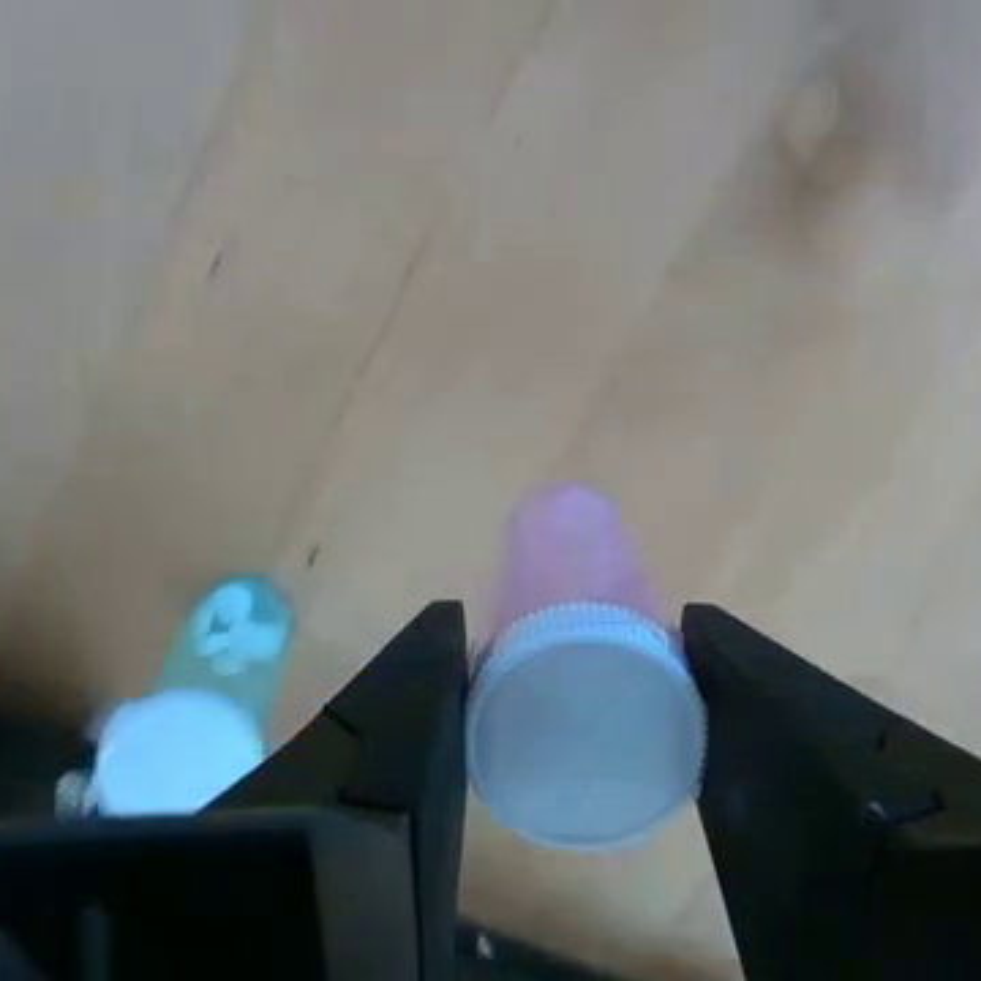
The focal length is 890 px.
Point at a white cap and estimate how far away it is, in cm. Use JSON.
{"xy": [584, 704], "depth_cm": 9.1}
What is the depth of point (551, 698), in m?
0.091
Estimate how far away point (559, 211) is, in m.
0.182
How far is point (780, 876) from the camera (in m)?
0.073
